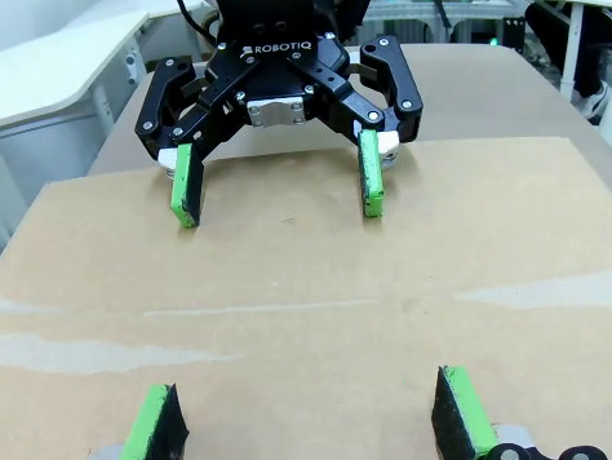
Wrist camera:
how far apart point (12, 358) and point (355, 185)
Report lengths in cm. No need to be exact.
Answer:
19
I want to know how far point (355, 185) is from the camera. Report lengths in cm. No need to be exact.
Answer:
24
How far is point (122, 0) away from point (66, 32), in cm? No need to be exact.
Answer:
57
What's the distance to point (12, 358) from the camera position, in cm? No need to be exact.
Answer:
17
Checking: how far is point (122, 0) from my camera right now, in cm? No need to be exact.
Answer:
151
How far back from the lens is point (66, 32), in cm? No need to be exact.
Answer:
105
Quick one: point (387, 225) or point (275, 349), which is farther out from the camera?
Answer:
point (387, 225)
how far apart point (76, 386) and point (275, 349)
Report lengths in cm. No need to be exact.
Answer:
8
